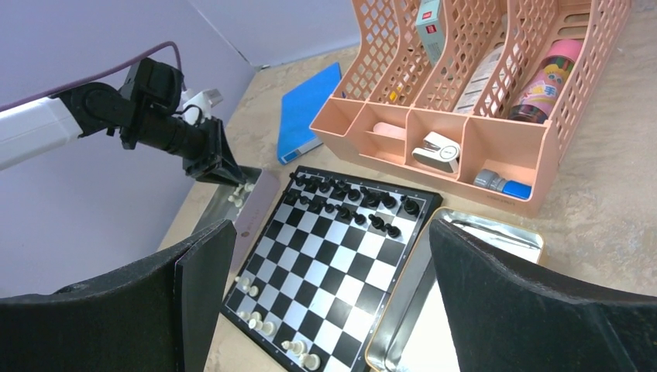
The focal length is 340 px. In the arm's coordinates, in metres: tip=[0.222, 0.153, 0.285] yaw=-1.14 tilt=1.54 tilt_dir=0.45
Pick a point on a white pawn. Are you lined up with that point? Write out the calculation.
White pawn: at (307, 356)
Spot straight below the gripper: (482, 342)
Offset right in the picture ≈ -0.188 m
Offset up in the picture ≈ 0.002 m
Picture right, in the arm's axes = (cos(yaw), sin(yaw)) = (cos(-1.14), sin(-1.14)) = (0.418, -0.909)
Picture up, in the arm's axes = (-sin(yaw), cos(yaw)) = (0.909, 0.418)
Move = offset right × picture right + offset up × picture up = -0.188 × (0.418, -0.909) + 0.002 × (0.909, 0.418) = (-0.077, 0.172) m
Goal = tip + move = (0.222, 0.153) + (-0.077, 0.172) = (0.145, 0.325) m
Distance to move = √((-0.077)² + 0.172²) = 0.188 m
Lined up (within 0.02 m)? 0.188 ≥ 0.02, so no
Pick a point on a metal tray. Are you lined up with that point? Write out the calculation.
Metal tray: at (411, 345)
Spot straight below the gripper: (482, 342)
Offset right in the picture ≈ -0.074 m
Offset up in the picture ≈ 0.007 m
Picture right, in the arm's axes = (cos(yaw), sin(yaw)) = (cos(-1.14), sin(-1.14)) = (0.418, -0.909)
Picture up, in the arm's axes = (-sin(yaw), cos(yaw)) = (0.909, 0.418)
Move = offset right × picture right + offset up × picture up = -0.074 × (0.418, -0.909) + 0.007 × (0.909, 0.418) = (-0.025, 0.070) m
Goal = tip + move = (0.222, 0.153) + (-0.025, 0.070) = (0.197, 0.223) m
Distance to move = √((-0.025)² + 0.070²) = 0.074 m
Lined up (within 0.02 m)? 0.074 ≥ 0.02, so no
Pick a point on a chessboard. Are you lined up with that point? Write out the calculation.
Chessboard: at (308, 294)
Spot straight below the gripper: (482, 342)
Offset right in the picture ≈ -0.207 m
Offset up in the picture ≈ 0.085 m
Picture right, in the arm's axes = (cos(yaw), sin(yaw)) = (cos(-1.14), sin(-1.14)) = (0.418, -0.909)
Picture up, in the arm's axes = (-sin(yaw), cos(yaw)) = (0.909, 0.418)
Move = offset right × picture right + offset up × picture up = -0.207 × (0.418, -0.909) + 0.085 × (0.909, 0.418) = (-0.009, 0.224) m
Goal = tip + move = (0.222, 0.153) + (-0.009, 0.224) = (0.213, 0.377) m
Distance to move = √((-0.009)² + 0.224²) = 0.224 m
Lined up (within 0.02 m)? 0.224 ≥ 0.02, so no
